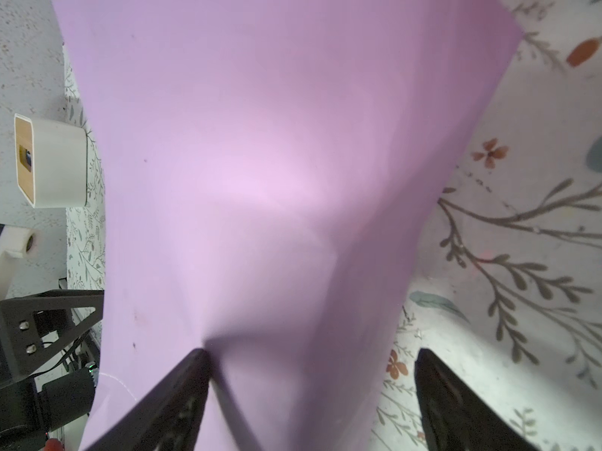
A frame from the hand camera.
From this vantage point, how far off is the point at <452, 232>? ~4.2 in
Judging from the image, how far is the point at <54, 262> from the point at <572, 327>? ~32.7 in
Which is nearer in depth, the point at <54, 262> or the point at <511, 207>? the point at <511, 207>
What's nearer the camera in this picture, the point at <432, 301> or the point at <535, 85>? the point at <535, 85>
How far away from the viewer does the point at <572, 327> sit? ~3.4 in
